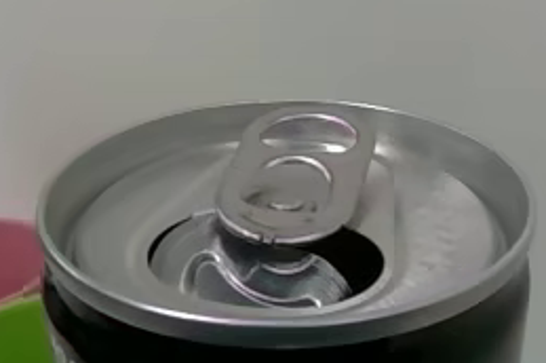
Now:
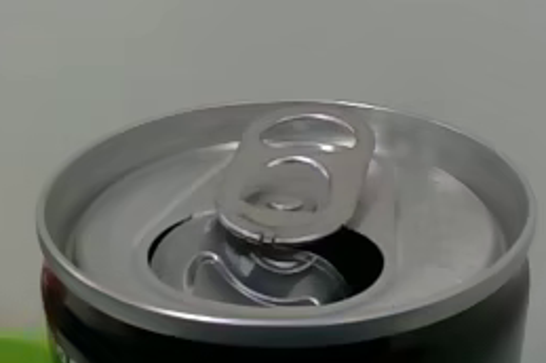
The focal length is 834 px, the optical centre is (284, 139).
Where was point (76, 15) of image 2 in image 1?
[240, 58]
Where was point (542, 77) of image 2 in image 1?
out of view
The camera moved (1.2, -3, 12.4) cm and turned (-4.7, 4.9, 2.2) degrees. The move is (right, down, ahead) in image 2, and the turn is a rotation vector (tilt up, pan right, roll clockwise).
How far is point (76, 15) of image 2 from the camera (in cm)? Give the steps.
In image 1: (240, 58)
Lens distortion: small
With the camera's turn undone = (240, 58) rotated by (4.7, -4.9, -2.2) degrees = (163, -10)
Parallax in x = 163 - 76 = 87 px
Pixels from centre = 163 - 284 = -121 px
Depth = (focal length * move right - pixels from centre * move ahead) / parallax = (834 * 1.2 - (-121) * 12.4) / 87 = (1000.8 - (-1500.4)) / 87 = 2501.2 / 87 = 28.7 cm
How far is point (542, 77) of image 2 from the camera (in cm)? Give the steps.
In image 1: out of view, so can't triangulate
Depth ≈ 20.7 cm
